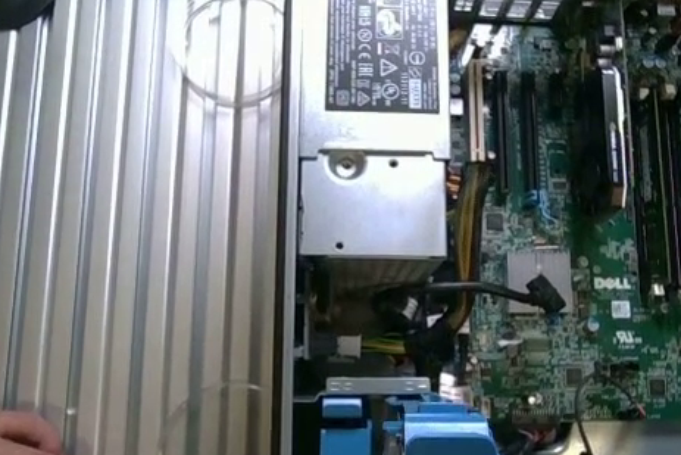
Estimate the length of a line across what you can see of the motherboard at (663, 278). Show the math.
Real size ≈ 28.0 cm
Edges: (663, 36), (663, 418)
Size in pixels = 418 - 36 = 382 px
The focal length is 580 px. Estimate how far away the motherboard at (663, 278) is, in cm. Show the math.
Depth = focal length · real size / size in pixels = 580 · 28.0 / 382 = 42.5 cm
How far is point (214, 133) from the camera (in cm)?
42.6
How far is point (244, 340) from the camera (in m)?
0.41
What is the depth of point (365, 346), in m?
0.31
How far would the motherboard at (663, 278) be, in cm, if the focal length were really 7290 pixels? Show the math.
Depth = focal length · real size / size in pixels = 7290 · 28.0 / 382 = 534.3 cm
